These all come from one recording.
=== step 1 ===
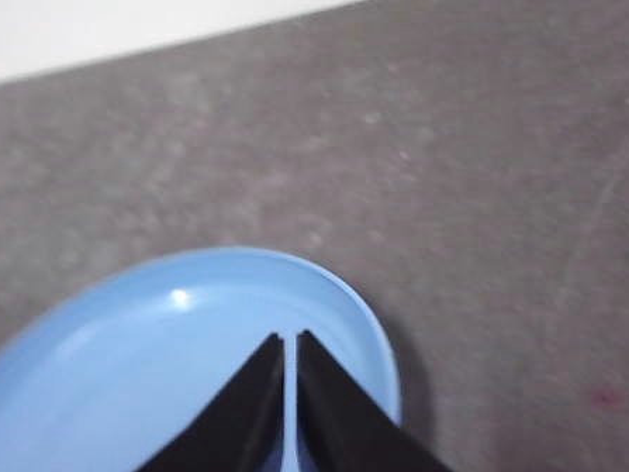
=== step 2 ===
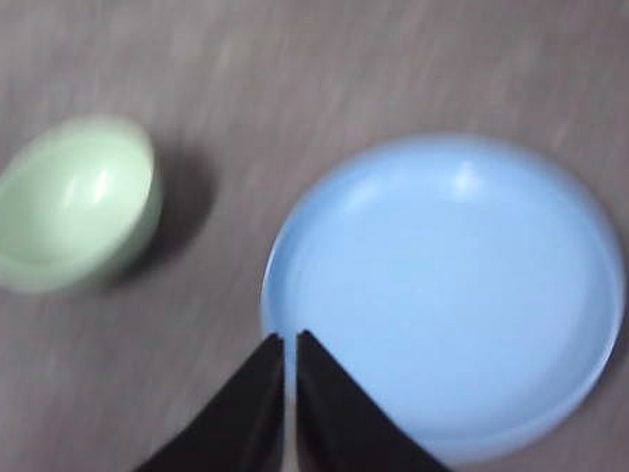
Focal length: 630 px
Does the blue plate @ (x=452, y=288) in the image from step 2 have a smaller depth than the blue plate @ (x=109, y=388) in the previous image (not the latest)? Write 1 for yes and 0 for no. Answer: 0
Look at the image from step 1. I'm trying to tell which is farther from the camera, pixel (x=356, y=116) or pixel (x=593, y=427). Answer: pixel (x=356, y=116)
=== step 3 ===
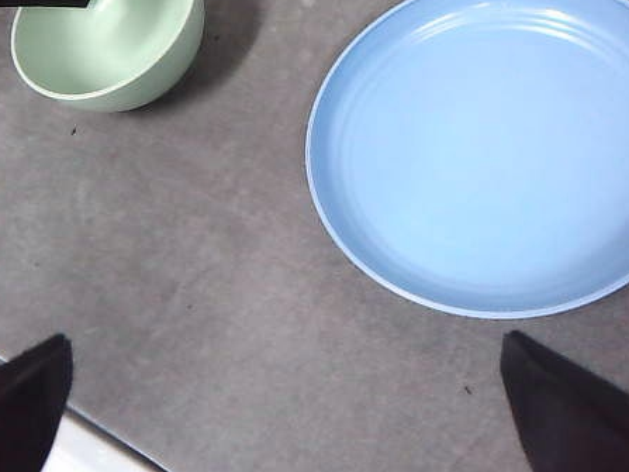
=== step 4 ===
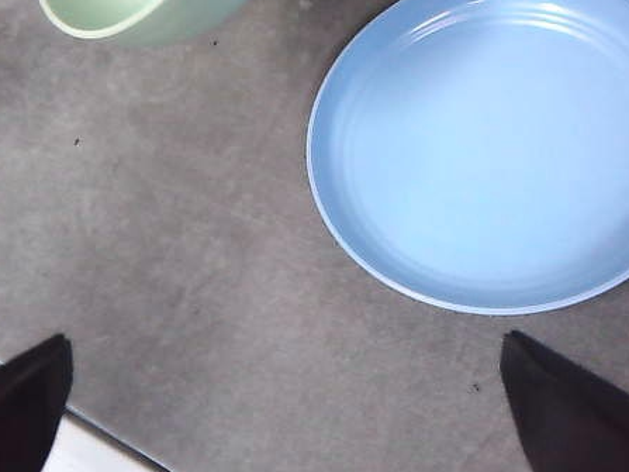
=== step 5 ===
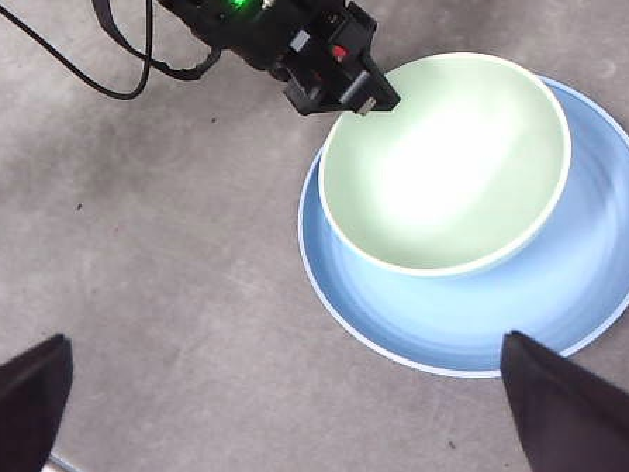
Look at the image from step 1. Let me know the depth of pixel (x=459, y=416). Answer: 249 millimetres
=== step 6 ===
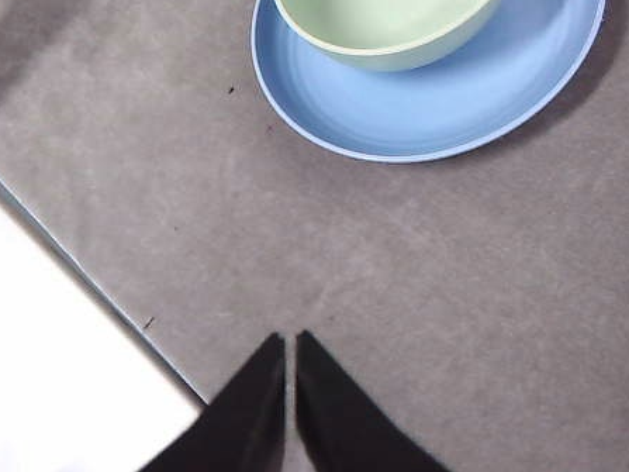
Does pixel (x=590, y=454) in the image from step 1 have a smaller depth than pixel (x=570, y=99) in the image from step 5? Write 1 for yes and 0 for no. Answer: 1
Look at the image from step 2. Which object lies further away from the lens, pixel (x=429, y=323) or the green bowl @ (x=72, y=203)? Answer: the green bowl @ (x=72, y=203)
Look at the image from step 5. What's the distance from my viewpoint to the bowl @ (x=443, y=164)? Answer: 401 millimetres
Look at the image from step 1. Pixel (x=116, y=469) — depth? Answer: 265 millimetres
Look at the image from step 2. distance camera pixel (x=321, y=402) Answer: 94 millimetres
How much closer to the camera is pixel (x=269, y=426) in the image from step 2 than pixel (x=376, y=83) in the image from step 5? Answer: 267 millimetres
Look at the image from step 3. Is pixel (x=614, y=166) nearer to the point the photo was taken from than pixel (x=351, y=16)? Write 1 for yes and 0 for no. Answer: 1
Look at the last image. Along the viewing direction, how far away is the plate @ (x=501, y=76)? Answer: 356 millimetres
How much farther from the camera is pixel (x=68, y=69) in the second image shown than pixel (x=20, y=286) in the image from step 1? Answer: 217 millimetres
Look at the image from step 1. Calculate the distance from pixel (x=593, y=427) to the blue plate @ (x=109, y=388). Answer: 209 millimetres
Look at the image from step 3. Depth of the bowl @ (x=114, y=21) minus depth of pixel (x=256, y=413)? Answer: 108 millimetres
